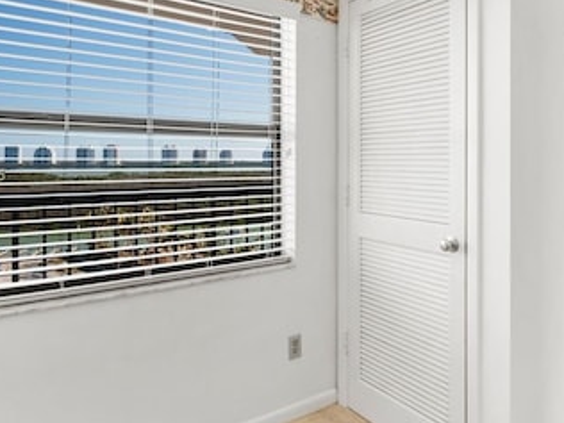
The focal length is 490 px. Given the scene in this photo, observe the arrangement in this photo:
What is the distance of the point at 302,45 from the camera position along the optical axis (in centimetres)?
248

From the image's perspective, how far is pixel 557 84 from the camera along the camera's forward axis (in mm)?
1883

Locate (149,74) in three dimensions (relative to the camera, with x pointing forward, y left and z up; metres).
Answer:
(2.15, 0.55, 0.59)

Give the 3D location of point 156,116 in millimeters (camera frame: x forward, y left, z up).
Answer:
(2180, 525, 413)

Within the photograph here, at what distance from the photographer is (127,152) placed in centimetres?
213

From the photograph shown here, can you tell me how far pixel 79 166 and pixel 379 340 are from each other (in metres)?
1.58

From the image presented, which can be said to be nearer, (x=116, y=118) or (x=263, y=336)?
(x=116, y=118)

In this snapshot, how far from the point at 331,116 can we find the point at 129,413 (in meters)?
1.65

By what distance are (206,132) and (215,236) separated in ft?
1.59

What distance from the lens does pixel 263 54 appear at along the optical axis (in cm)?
243

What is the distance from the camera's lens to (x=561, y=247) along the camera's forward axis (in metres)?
1.97

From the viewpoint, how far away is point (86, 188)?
2.06 m

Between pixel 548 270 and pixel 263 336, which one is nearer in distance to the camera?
pixel 548 270

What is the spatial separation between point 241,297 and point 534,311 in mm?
1314

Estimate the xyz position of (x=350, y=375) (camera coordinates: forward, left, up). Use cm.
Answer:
(268, -38, -87)

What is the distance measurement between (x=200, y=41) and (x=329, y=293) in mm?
1448

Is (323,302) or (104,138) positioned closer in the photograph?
(104,138)

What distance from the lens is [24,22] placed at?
6.22 ft

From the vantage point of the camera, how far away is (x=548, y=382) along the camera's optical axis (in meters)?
1.99

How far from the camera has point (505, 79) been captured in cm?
173

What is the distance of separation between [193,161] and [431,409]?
1.54 meters
